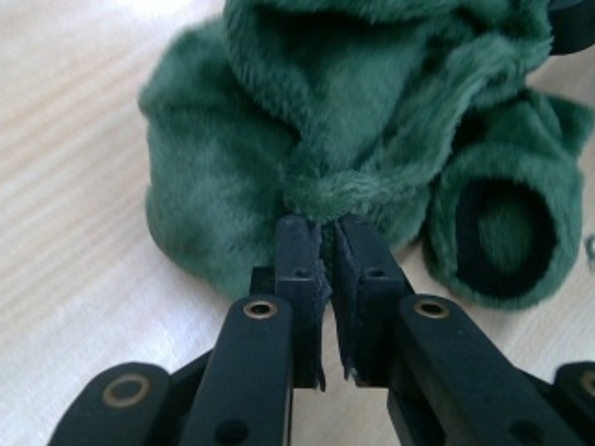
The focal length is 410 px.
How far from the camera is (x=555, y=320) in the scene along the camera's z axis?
15.3 cm

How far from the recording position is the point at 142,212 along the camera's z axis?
0.150 m

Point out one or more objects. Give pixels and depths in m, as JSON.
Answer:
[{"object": "plush", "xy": [350, 91], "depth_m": 0.117}]

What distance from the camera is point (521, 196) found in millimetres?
133

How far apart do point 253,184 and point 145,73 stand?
102 mm

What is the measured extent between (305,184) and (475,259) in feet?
0.246

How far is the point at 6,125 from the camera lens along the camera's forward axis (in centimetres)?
15.8

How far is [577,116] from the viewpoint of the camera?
15.8cm

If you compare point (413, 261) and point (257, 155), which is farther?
point (413, 261)

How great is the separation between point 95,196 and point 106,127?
0.105 ft

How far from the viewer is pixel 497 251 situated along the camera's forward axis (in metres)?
0.140

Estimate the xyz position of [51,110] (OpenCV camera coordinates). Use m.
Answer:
(-0.103, -0.047, 0.163)

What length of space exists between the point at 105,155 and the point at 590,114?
0.622 feet

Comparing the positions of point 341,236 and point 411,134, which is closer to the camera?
point 341,236

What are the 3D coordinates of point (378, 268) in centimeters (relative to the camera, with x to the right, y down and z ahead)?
(1.5, 0.9, 7.6)

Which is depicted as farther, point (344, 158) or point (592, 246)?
point (592, 246)

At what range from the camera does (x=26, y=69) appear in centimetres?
17.0

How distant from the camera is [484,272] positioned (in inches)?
5.56
